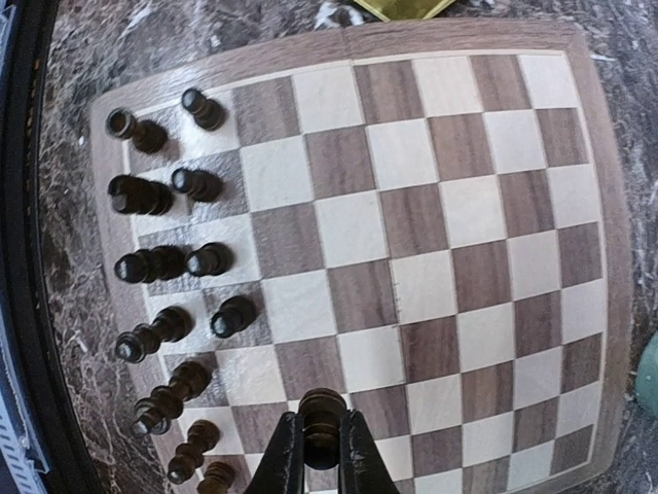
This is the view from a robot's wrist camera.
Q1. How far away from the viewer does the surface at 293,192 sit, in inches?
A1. Approximately 6.1 in.

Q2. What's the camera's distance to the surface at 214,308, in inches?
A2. Approximately 6.3 in.

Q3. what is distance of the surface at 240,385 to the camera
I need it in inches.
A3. Approximately 6.3 in.

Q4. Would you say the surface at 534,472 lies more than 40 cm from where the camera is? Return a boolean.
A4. False

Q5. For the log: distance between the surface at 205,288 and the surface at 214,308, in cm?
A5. Approximately 1.0 cm.

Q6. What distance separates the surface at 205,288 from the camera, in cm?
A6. Approximately 15.9 cm.

